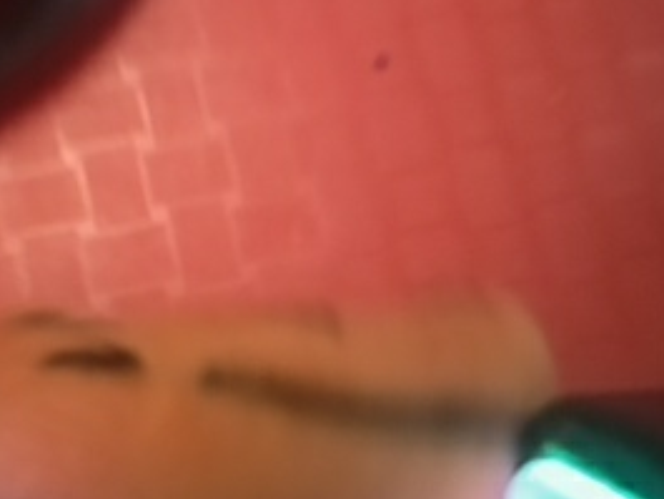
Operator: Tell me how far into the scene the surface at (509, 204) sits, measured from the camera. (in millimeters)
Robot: 99 millimeters
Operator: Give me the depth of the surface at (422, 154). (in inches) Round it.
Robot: 4 inches
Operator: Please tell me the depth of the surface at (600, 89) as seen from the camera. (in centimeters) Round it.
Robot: 10 centimeters
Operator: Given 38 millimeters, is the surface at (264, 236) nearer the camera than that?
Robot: no
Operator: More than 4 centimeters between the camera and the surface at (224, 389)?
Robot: yes
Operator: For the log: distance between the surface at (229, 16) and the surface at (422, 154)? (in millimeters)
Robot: 27 millimeters
